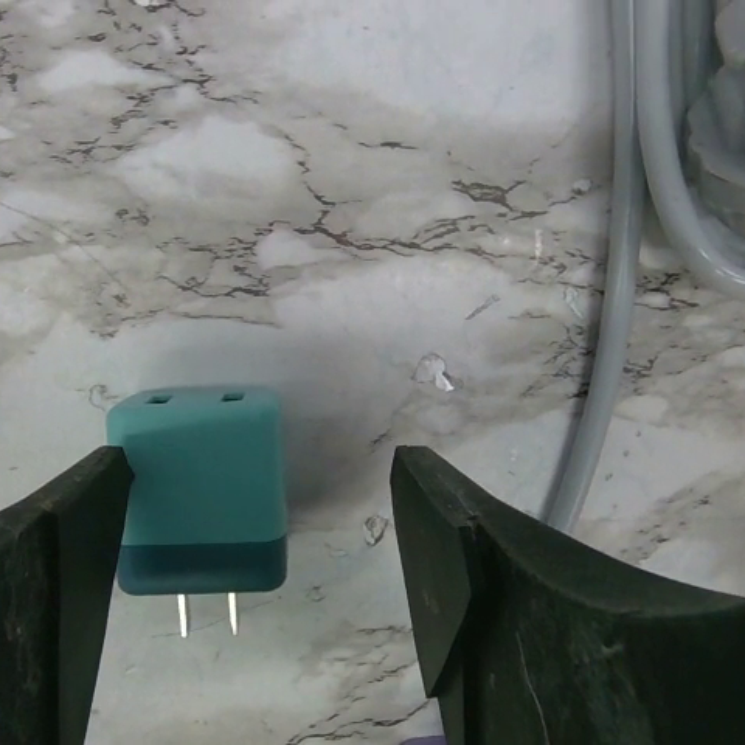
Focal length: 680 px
1. Tell me the gap between the fingertips and the teal two-prong plug. (Unit: mm) No need to be exact. Say it as you would aloud. Don't guess: give "not visible" if it isn't shown.
sixteen millimetres
